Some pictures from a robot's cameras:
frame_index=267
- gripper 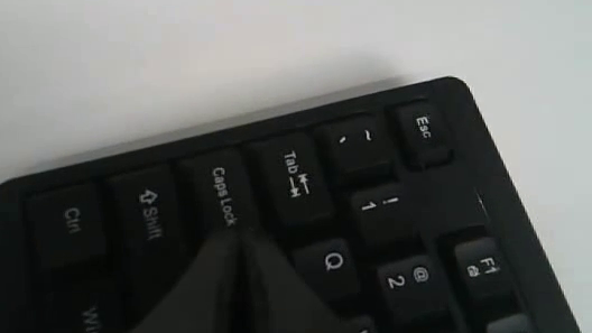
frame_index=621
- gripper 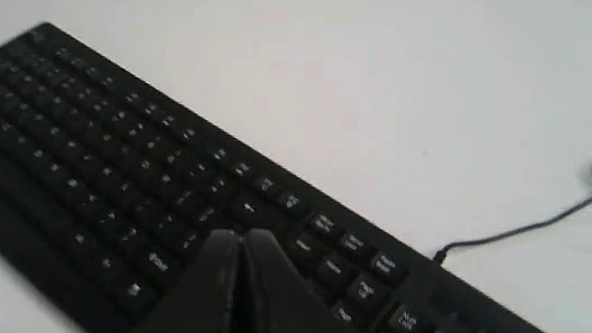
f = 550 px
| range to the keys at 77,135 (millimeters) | 364 |
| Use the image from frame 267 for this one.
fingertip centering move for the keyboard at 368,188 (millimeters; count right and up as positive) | [34, 13] |
